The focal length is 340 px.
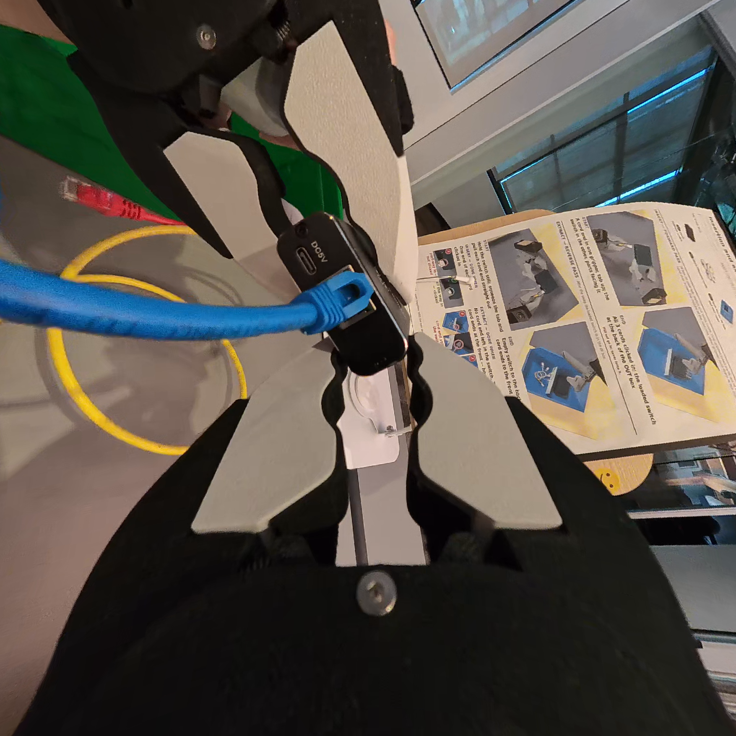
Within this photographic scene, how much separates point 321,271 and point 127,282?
265mm

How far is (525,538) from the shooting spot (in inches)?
2.40

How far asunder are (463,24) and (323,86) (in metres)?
3.455

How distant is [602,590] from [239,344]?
37.1 cm

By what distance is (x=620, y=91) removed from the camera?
259.4 centimetres

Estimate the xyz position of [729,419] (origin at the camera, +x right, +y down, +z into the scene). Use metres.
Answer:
(0.365, 0.051, 0.326)

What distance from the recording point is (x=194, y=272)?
35.4cm

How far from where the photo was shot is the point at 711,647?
266.3 cm

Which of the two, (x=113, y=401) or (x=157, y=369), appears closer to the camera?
(x=113, y=401)

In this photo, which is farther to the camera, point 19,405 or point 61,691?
point 19,405

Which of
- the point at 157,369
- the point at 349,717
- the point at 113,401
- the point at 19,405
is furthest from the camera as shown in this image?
the point at 157,369

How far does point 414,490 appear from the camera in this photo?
2.84 inches

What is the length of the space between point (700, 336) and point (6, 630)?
0.610m

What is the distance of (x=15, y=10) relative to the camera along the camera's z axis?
131 millimetres

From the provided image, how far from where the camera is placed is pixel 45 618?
214 mm

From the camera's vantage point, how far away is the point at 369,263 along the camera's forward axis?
0.385 ft

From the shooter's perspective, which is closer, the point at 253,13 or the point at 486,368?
the point at 253,13

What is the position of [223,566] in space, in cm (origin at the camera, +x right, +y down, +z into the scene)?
(-2.4, 3.3, 5.9)

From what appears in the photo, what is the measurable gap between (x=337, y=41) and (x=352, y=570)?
0.447 feet

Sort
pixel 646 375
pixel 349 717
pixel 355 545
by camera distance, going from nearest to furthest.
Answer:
pixel 349 717 → pixel 646 375 → pixel 355 545

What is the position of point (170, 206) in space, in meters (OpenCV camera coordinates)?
(-0.072, -0.059, 0.125)

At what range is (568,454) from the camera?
2.99 inches

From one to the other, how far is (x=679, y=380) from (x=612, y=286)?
4.72 inches
